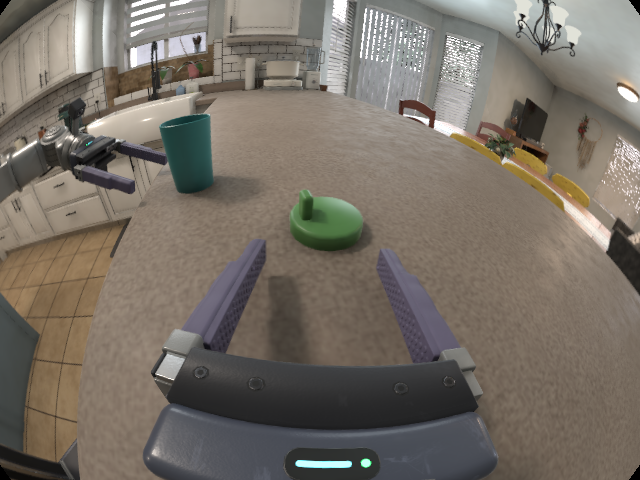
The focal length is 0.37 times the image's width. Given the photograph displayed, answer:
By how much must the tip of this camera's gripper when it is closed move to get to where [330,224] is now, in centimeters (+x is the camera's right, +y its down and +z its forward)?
(0.7, -2.4, 3.5)

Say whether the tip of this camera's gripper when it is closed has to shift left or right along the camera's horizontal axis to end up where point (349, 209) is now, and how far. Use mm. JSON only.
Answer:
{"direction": "right", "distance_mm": 27}

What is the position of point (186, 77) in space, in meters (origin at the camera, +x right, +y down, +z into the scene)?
(-1.298, -1.579, 1.649)

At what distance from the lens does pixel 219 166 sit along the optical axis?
1.085 feet

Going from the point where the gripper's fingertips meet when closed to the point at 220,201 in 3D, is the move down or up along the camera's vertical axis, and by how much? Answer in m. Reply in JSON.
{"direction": "up", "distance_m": 0.055}

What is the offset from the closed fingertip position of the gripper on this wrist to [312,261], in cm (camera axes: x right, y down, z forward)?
(-0.8, 0.7, 2.4)

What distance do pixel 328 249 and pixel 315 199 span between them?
2.39 inches

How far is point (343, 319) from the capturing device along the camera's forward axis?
0.498ft

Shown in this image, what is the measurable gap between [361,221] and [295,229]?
0.201 ft

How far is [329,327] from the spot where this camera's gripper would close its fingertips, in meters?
0.051

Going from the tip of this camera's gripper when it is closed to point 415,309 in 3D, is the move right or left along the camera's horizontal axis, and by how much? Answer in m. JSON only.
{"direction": "right", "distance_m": 0.043}

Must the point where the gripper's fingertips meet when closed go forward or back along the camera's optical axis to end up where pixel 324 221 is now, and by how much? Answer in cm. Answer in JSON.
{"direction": "forward", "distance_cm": 3.6}

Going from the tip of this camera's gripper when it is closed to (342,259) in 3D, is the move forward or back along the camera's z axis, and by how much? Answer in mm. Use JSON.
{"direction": "forward", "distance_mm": 28}

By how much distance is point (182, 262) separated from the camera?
17.7 cm

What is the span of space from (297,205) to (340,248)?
0.061 metres

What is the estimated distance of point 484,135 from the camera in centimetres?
192.3

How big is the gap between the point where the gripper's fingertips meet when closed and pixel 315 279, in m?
0.022

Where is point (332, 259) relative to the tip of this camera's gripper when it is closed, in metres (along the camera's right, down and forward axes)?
(0.009, 0.006, 0.028)

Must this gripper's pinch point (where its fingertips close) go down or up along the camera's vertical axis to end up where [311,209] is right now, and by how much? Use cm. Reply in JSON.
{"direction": "up", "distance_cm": 3.7}

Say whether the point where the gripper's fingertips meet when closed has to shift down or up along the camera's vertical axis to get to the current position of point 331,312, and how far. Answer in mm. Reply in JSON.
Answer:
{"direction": "down", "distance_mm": 39}
